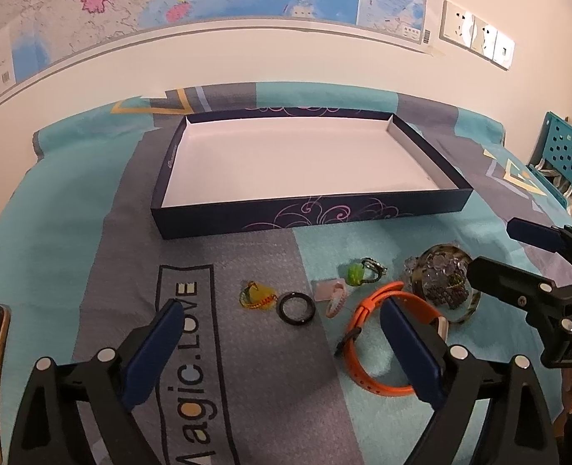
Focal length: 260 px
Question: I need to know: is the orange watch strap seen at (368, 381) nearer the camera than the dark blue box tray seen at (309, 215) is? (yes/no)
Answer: yes

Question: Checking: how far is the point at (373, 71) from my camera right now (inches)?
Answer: 14.3 inches

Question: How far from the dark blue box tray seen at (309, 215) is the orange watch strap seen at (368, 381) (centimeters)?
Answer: 12.4 centimeters

